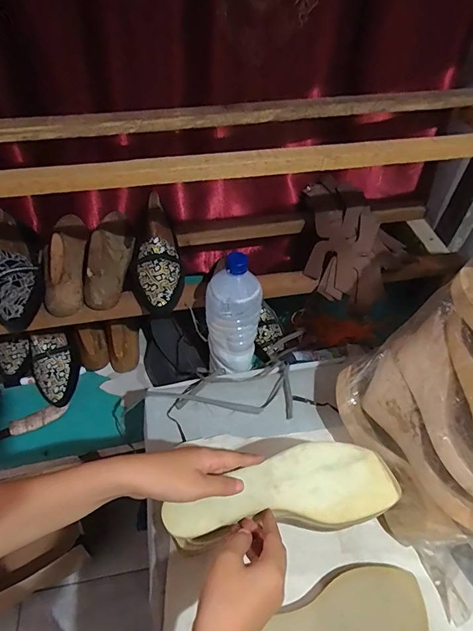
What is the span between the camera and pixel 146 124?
588mm

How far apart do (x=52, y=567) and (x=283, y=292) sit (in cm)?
85.0

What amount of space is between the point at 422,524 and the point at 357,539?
80mm

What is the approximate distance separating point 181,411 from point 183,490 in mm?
218

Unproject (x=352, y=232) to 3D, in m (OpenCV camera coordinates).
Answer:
(0.214, -0.152, 0.741)

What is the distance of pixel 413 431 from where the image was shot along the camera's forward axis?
1.586 feet

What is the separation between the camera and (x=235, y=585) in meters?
0.32

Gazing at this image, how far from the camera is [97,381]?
76.9cm

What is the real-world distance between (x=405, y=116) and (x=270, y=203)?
300 millimetres

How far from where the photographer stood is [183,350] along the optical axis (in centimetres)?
76.7

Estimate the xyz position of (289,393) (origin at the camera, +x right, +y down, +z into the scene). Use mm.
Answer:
(82, 119, 615)

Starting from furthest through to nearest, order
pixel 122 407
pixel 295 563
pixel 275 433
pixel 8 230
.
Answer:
1. pixel 122 407
2. pixel 8 230
3. pixel 275 433
4. pixel 295 563

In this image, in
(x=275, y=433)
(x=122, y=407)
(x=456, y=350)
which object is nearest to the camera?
(x=456, y=350)

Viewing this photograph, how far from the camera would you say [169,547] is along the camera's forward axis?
475mm

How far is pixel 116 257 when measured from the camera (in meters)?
0.67

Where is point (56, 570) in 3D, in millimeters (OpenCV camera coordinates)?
(-427, 605, 955)

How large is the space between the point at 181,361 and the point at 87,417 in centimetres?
19.6

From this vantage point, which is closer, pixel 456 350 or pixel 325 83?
pixel 456 350

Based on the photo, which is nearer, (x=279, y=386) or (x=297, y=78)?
(x=279, y=386)

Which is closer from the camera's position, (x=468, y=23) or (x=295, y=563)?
(x=295, y=563)

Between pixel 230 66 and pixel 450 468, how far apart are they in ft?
2.33

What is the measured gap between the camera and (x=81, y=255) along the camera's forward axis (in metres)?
0.67

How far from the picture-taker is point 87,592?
1039 millimetres
